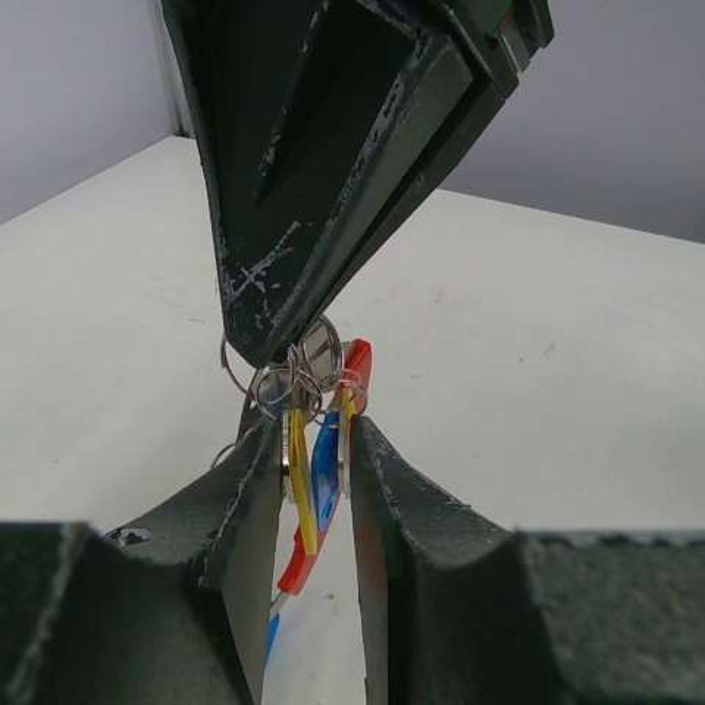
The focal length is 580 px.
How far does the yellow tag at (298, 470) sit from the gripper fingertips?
1.4 cm
